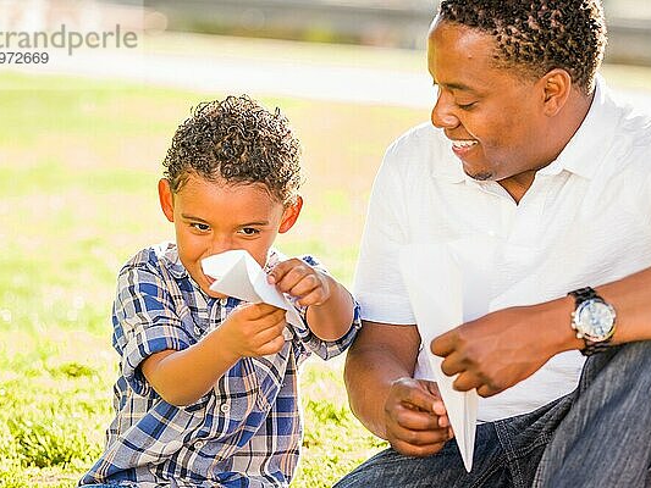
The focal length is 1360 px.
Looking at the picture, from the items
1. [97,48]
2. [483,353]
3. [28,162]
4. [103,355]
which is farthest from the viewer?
[97,48]

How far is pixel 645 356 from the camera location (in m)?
2.73

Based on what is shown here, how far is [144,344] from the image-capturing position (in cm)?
320

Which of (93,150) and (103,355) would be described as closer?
(103,355)

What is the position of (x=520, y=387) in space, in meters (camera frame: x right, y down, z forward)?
(0.48, 0.35, 3.32)

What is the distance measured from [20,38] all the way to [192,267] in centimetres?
1165

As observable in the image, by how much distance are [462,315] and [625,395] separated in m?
0.37

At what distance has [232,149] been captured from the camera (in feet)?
10.6

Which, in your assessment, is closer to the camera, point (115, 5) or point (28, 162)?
point (28, 162)

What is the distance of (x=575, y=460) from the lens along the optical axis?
2752 mm

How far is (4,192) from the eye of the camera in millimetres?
9415

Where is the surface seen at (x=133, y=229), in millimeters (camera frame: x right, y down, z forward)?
(-1167, -86, 8305)

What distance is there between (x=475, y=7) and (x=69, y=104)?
11.0 meters

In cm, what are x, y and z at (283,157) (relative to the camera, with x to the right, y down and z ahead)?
(-10, -21, 330)

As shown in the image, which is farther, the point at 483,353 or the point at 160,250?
the point at 160,250

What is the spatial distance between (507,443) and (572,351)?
276 millimetres

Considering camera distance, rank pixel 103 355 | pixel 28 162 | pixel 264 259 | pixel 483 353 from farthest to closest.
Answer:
pixel 28 162, pixel 103 355, pixel 264 259, pixel 483 353

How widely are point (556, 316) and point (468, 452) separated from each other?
39cm

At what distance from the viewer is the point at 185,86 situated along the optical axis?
15.2 m

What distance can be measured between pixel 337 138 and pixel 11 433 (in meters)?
8.45

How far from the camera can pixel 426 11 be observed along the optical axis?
18999mm

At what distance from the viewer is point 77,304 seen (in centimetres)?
638

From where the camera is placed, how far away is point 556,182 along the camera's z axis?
3.32 metres
